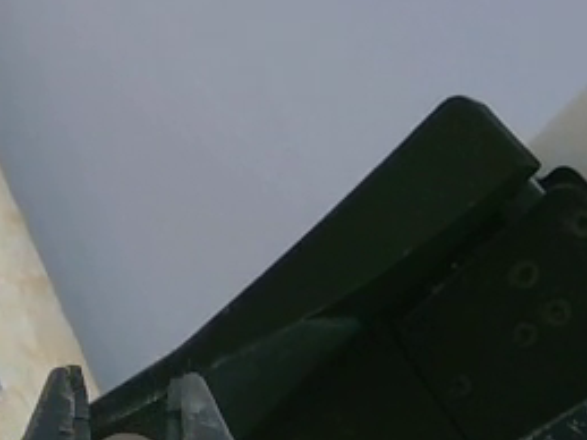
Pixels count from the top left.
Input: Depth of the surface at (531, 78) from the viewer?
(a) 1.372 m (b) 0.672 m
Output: (b) 0.672 m
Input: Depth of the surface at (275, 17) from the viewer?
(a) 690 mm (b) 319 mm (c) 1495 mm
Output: (a) 690 mm
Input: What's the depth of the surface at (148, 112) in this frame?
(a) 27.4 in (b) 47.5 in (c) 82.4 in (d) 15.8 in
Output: (a) 27.4 in
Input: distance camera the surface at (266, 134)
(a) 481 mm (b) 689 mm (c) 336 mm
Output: (b) 689 mm
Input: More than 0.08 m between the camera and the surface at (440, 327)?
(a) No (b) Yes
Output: (b) Yes
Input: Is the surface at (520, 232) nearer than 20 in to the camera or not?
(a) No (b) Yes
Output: (b) Yes
